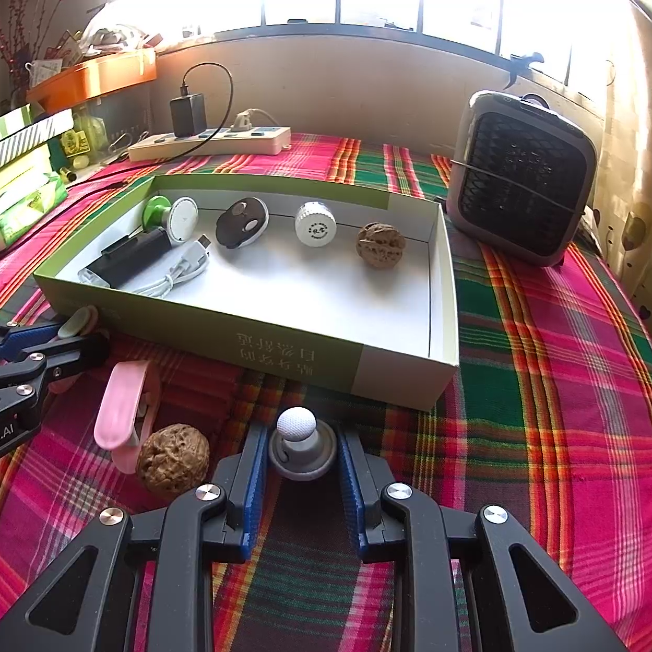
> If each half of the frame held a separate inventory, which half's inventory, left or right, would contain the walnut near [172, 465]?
Left
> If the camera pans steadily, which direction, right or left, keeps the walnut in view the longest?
Left
